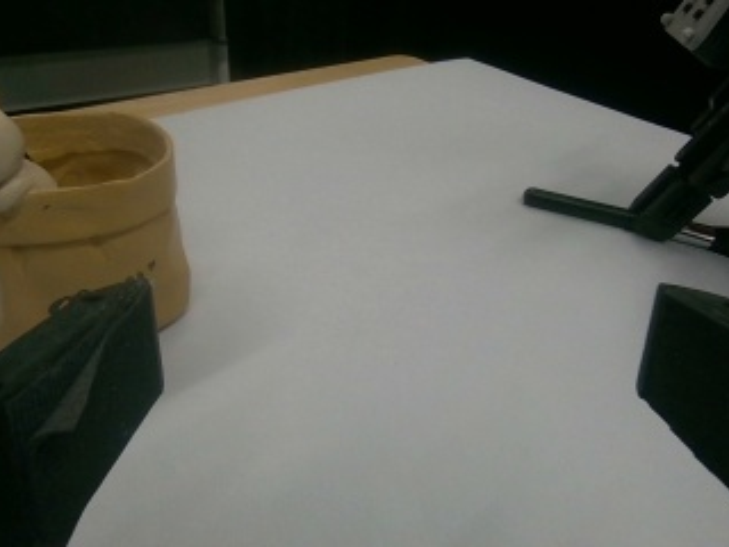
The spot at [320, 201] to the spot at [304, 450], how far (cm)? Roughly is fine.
18 cm
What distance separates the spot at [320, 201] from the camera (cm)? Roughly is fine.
31 cm
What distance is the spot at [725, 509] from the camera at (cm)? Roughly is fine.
18 cm
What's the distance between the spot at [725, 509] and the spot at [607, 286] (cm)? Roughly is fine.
12 cm
